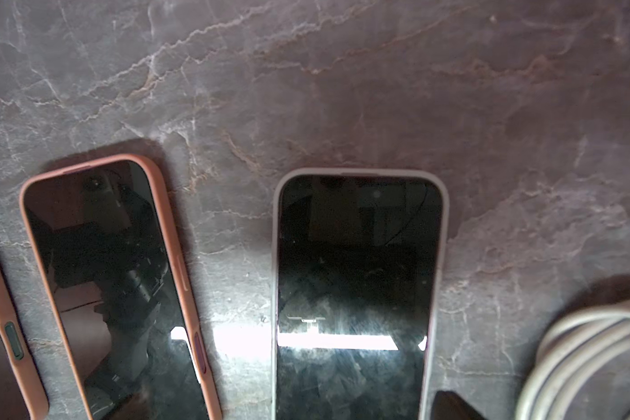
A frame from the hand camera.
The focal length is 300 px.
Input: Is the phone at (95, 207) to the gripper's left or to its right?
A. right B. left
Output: B
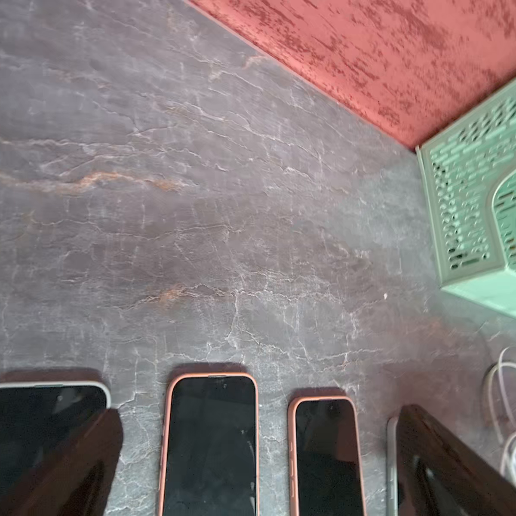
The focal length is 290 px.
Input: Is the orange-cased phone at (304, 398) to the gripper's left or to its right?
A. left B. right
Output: B
